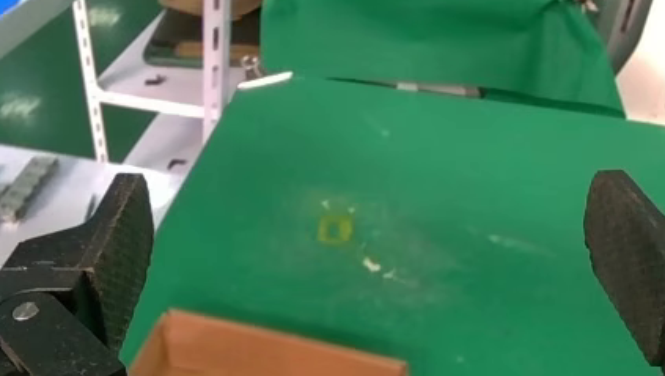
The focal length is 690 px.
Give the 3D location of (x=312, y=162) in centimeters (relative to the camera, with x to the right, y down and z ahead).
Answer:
(-2.3, -2.8, 74.2)

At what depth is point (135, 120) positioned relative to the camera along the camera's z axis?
7.180 ft

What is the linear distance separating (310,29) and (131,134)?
0.983 m

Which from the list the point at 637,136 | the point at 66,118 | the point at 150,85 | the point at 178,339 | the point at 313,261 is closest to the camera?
the point at 178,339

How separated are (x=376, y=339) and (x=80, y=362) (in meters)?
0.478

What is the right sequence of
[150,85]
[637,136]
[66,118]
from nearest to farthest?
[637,136] → [150,85] → [66,118]

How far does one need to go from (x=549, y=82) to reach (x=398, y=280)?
2.764 ft

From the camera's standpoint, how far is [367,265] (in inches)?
24.60

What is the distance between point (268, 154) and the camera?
0.746m

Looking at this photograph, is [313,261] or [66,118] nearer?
[313,261]

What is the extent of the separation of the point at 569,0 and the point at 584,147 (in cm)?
57.8

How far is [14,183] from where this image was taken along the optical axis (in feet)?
2.714

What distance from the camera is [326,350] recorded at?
484 mm

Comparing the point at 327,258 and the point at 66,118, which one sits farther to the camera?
the point at 66,118

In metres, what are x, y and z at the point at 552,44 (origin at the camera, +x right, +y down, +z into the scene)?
(0.421, -0.276, 1.306)

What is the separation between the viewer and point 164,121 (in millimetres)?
2002

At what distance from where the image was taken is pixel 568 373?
0.548 metres

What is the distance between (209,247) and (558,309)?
0.312 meters

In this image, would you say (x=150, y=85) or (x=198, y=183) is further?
(x=150, y=85)

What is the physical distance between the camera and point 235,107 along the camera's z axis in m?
0.813

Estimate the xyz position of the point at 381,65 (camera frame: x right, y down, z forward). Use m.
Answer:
(0.098, -0.250, 1.383)

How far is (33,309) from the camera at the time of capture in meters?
0.107

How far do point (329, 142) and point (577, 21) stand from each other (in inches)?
28.83
